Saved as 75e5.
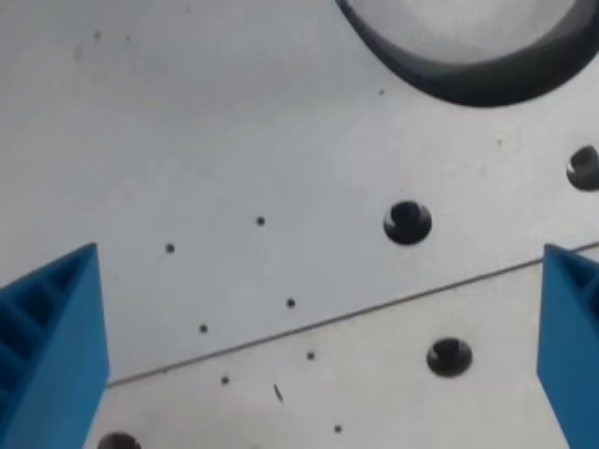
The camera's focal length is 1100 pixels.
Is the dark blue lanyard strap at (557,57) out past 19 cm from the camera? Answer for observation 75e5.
Yes

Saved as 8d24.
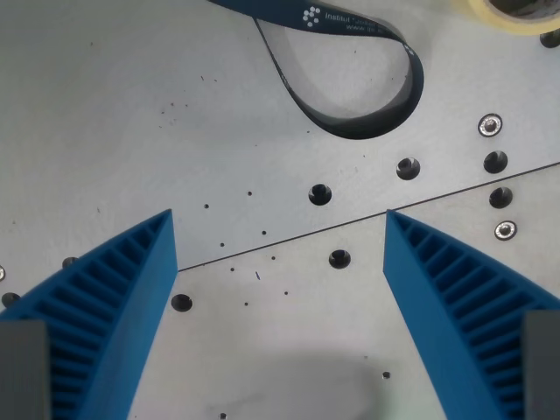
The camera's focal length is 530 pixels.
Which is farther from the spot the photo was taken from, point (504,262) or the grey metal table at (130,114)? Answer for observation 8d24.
Point (504,262)

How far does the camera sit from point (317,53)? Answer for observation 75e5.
38.8 cm

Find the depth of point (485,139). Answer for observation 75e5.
40.2 cm

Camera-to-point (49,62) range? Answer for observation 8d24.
36.9 cm

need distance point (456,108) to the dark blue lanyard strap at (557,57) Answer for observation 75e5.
3.9 cm

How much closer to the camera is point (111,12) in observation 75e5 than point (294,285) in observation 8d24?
7.0 cm

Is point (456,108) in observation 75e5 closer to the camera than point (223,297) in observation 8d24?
Yes

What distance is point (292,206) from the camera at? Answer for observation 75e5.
41.2 cm

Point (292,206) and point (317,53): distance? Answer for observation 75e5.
5.9 cm

